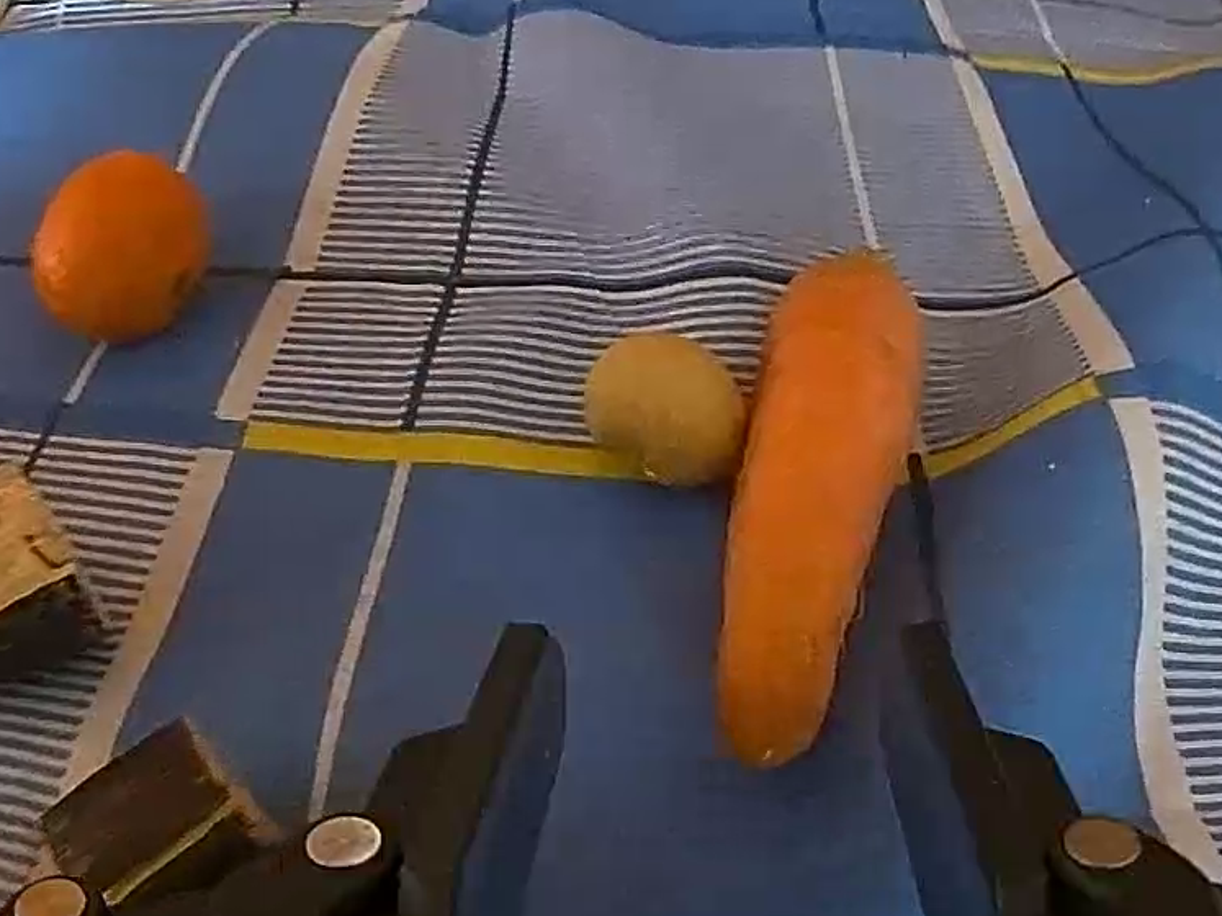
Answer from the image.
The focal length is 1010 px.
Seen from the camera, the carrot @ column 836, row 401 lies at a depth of 16 cm.
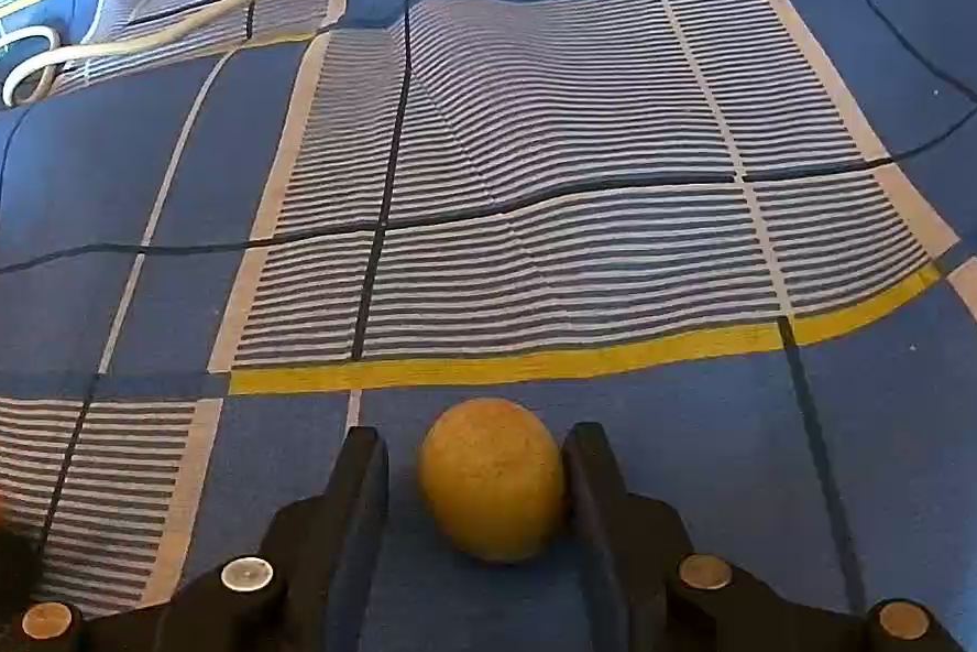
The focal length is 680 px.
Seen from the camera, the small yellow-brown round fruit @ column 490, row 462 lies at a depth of 11 cm.
